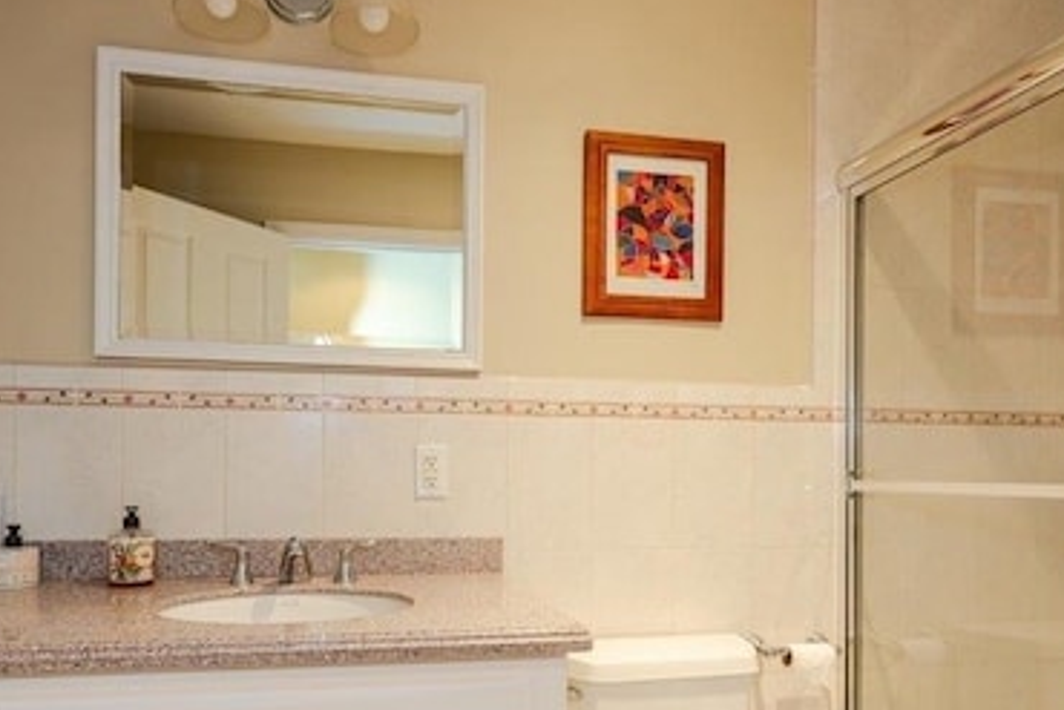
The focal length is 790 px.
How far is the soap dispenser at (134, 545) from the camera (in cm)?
149.2
